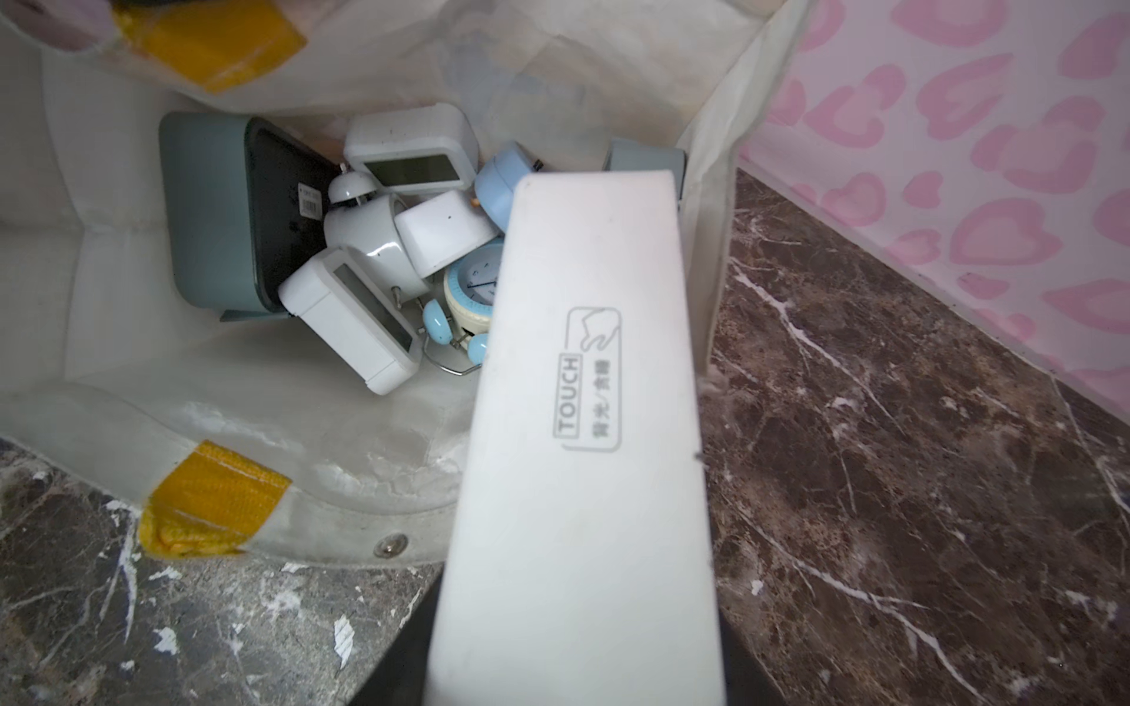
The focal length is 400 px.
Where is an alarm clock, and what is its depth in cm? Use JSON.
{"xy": [331, 295], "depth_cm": 23.0}
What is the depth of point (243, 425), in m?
0.18
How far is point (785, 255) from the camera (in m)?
0.41
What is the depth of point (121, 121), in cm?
18.6
